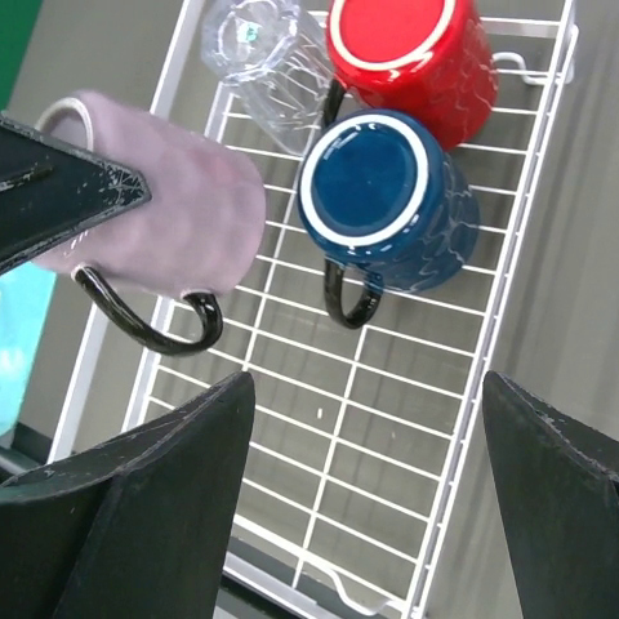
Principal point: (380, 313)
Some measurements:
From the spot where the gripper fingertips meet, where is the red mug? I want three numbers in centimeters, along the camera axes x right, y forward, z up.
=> (2.1, 10.8, 15.1)
